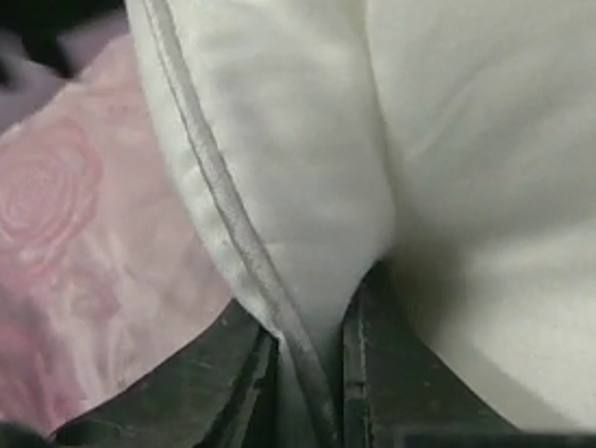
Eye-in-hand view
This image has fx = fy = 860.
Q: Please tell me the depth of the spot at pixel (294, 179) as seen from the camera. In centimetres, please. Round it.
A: Close to 12 centimetres.
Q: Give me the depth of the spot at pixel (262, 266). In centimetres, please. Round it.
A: 12 centimetres or so.
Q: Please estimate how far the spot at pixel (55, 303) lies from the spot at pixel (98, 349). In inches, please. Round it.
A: Around 2 inches.
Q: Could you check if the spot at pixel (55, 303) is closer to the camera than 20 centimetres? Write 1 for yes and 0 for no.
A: 0
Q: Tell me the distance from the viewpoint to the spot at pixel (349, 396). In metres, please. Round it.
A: 0.09 metres, roughly.
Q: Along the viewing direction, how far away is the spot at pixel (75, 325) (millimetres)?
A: 612 millimetres, roughly.
